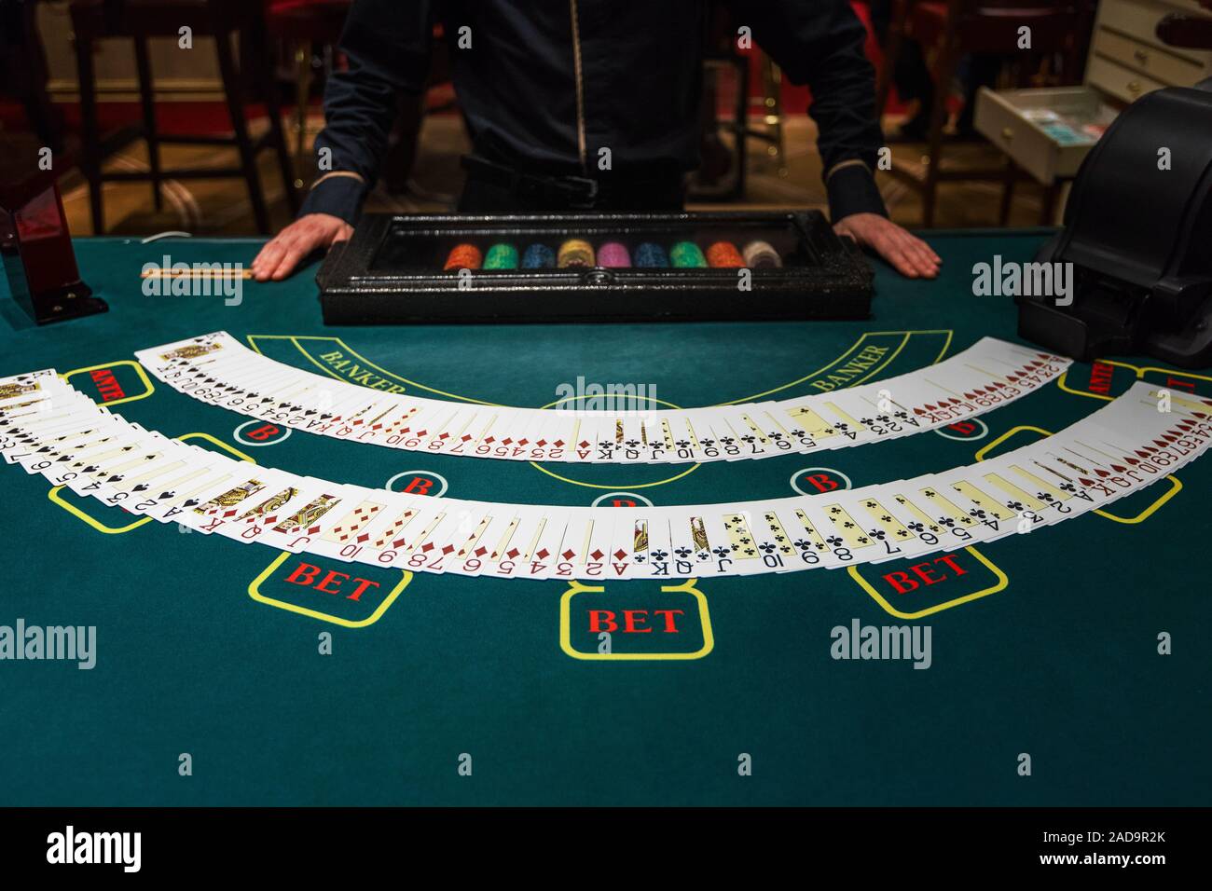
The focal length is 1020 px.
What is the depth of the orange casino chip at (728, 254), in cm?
182.4
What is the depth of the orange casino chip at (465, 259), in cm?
184.8
